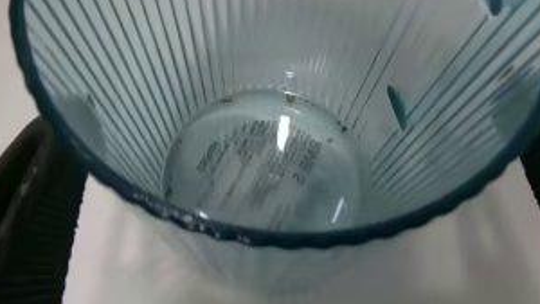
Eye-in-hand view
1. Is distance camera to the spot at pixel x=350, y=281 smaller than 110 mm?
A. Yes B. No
B
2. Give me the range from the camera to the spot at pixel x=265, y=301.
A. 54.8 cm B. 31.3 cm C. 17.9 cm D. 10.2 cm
C
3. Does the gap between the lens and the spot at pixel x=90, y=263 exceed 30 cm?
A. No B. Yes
A
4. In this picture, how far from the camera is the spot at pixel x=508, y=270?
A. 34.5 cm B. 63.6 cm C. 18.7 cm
C
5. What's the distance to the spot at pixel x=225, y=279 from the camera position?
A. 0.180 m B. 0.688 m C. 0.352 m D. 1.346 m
A
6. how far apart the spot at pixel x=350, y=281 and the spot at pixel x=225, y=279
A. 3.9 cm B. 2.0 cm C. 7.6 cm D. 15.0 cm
A
